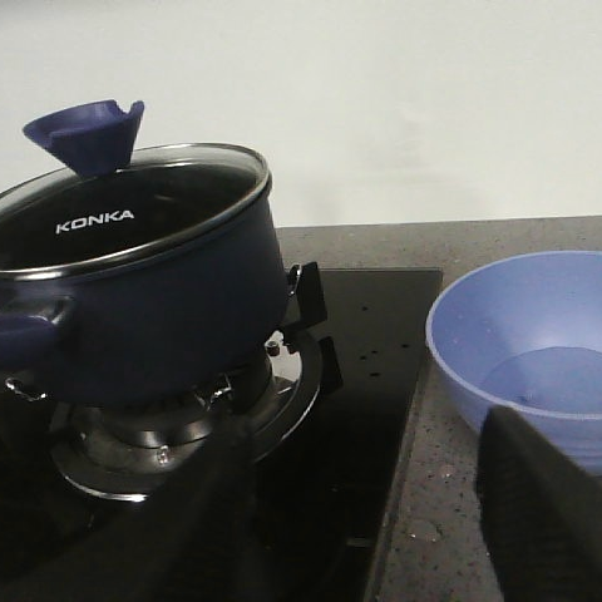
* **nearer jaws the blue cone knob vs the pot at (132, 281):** The pot.
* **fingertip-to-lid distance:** 24 cm.
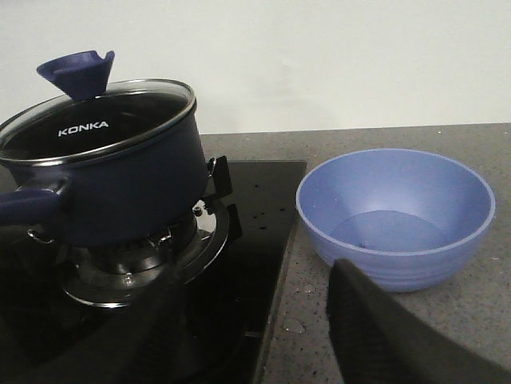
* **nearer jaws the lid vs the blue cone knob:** The lid.
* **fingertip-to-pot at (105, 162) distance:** 20 cm.
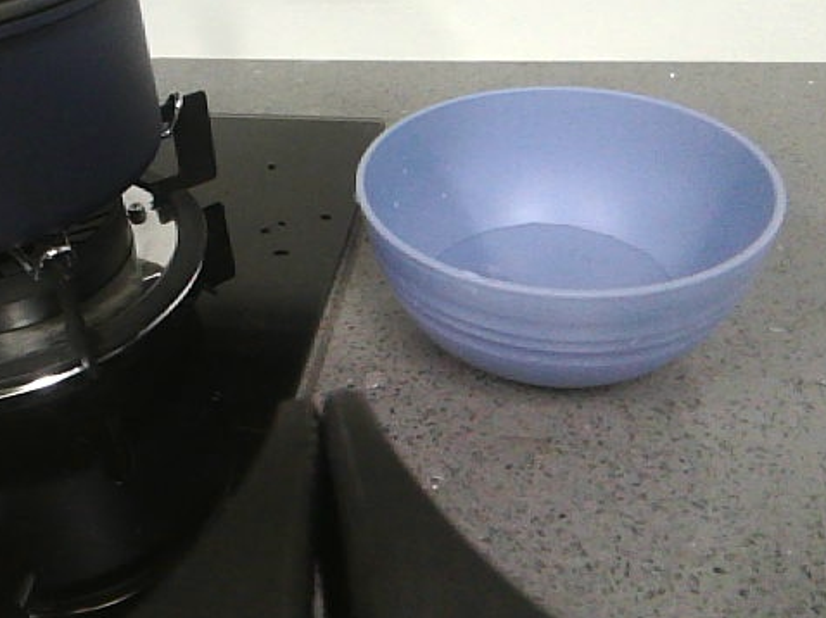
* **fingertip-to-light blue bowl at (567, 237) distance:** 29 cm.
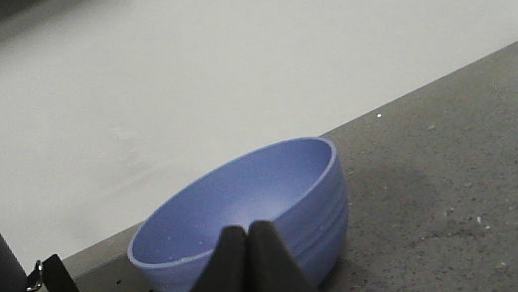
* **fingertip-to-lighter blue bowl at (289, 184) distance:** 26 cm.
